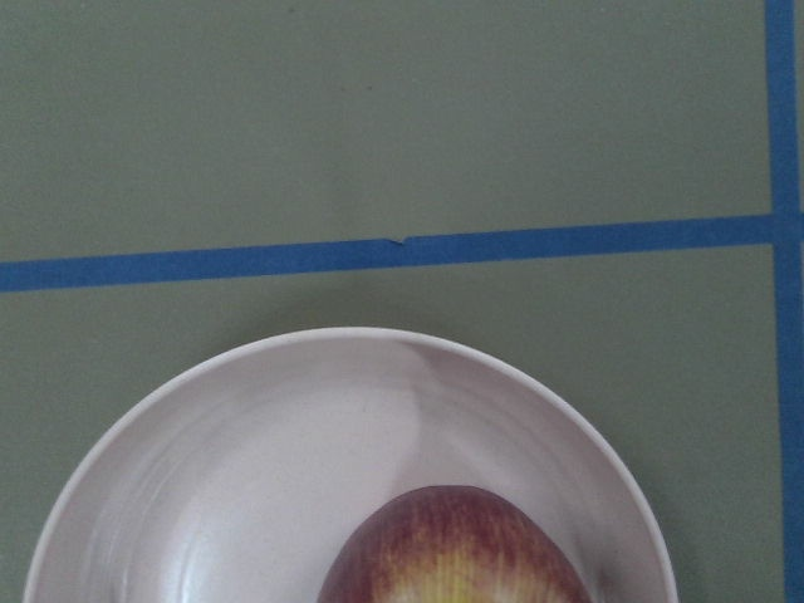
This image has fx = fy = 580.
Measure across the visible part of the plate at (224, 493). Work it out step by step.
Physical size: about 16.0 cm
Opposite edges: (79, 465), (623, 465)
Apparent size = 623 - 79 = 544 px
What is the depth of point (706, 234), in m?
0.198
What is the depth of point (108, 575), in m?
0.187
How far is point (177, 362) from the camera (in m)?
0.197
